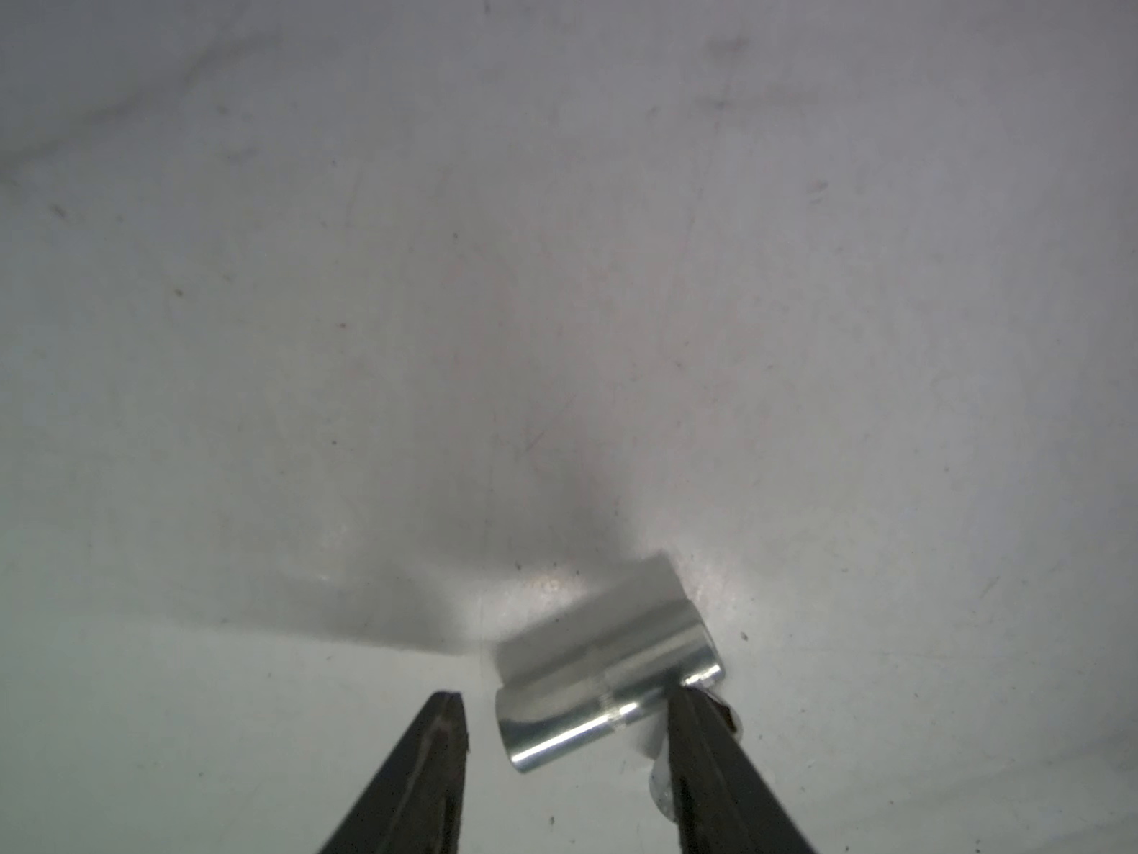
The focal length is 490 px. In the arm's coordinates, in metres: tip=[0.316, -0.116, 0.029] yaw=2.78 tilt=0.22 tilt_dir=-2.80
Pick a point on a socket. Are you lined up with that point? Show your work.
Socket: at (610, 688)
Spot straight below the gripper: (536, 645)
Offset right in the picture ≈ 0.014 m
Offset up in the picture ≈ -0.004 m
Picture right, in the arm's axes = (cos(yaw), sin(yaw)) = (cos(2.78), sin(2.78)) = (-0.935, 0.354)
Picture up, in the arm's axes = (-sin(yaw), cos(yaw)) = (-0.354, -0.935)
Move = offset right · picture right + offset up · picture up = 0.014 · (-0.935, 0.354) + (-0.004) · (-0.354, -0.935) = (-0.012, 0.009) m
New position = tip + move = (0.316, -0.116) + (-0.012, 0.009) = (0.304, -0.107) m
Length of the move = √((-0.012)² + 0.009²) = 0.015 m
Lined up (within 0.02 m)? 0.015 < 0.02, so yes
